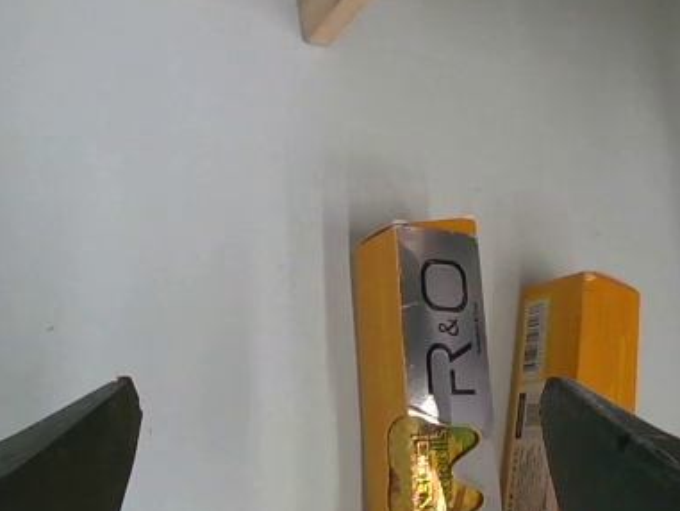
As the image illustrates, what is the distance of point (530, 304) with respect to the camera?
0.37 meters

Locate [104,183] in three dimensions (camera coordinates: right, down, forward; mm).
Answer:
(-99, -30, 297)

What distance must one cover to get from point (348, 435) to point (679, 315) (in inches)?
9.84

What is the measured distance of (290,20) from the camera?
1.182ft

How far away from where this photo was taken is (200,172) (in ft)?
1.04

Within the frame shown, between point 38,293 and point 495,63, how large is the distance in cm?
28.6

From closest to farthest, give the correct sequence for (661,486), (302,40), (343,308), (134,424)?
(661,486) → (134,424) → (343,308) → (302,40)

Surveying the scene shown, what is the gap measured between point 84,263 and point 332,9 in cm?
16.3

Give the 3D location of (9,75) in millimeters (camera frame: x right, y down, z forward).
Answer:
(-135, -73, 290)

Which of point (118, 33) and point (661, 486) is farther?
point (118, 33)

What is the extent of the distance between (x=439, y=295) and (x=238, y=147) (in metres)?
0.12

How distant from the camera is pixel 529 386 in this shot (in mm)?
354

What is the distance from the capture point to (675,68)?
0.50 meters

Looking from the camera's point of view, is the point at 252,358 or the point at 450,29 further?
the point at 450,29

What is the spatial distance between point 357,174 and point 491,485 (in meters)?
0.16

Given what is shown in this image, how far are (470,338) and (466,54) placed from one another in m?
0.18

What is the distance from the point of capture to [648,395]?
41.2cm

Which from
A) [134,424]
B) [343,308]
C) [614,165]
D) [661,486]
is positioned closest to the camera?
[661,486]

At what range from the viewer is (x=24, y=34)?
297mm

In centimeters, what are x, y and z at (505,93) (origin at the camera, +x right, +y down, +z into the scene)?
(9.8, -9.4, 41.8)

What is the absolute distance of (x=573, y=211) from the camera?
16.55 inches

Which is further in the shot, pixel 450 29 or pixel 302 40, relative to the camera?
pixel 450 29

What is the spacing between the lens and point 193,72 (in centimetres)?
32.8
